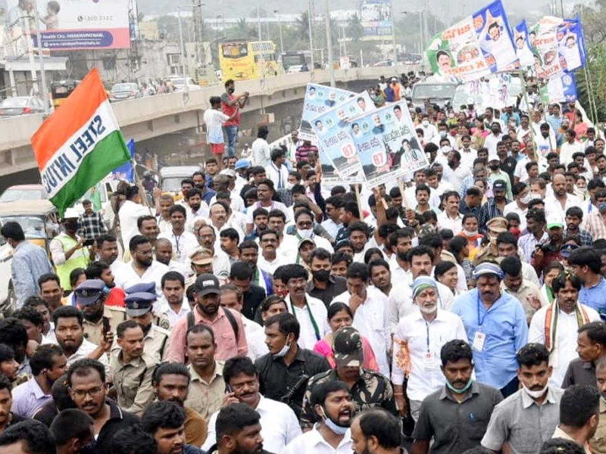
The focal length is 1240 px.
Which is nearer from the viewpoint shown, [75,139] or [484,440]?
[484,440]

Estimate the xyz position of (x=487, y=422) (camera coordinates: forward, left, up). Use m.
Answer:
(6.52, -0.97, -1.03)

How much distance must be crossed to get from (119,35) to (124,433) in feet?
213

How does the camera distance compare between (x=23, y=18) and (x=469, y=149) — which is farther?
(x=23, y=18)

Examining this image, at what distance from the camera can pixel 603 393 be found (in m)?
6.40

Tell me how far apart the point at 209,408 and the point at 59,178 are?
18.7 ft

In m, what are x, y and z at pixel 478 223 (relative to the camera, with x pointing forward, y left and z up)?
(12.56, -1.78, 0.03)

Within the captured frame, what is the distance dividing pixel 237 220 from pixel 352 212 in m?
1.34

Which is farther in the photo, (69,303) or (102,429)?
(69,303)

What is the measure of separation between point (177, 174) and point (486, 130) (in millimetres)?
6396

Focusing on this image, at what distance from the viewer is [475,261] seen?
10.3 metres

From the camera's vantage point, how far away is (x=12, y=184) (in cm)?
4022

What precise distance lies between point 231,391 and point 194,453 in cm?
70

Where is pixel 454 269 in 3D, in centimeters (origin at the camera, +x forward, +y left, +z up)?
(919, -112, -32)

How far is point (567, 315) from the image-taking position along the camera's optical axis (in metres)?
7.82

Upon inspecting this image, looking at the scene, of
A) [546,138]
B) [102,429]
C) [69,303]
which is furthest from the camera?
[546,138]

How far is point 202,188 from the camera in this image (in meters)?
15.5

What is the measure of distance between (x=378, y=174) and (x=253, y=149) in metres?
7.32

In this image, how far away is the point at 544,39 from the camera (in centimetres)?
2650

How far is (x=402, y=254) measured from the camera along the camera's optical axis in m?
10.1

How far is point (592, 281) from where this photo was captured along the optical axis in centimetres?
854

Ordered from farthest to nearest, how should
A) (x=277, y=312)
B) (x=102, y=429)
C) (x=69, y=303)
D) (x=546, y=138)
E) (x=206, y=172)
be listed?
(x=546, y=138) → (x=206, y=172) → (x=69, y=303) → (x=277, y=312) → (x=102, y=429)

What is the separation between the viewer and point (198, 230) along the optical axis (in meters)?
11.2
